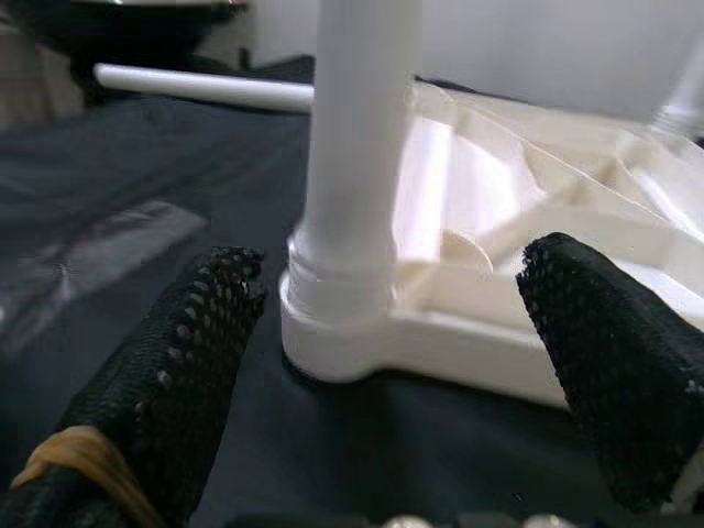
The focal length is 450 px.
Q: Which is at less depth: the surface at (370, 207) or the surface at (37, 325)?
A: Should be the surface at (370, 207).
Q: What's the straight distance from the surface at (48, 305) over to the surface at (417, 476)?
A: Just about 19.0 centimeters.
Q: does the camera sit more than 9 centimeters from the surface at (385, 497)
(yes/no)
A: Yes
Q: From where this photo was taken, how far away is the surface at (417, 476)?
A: Maybe 16.8 centimeters.
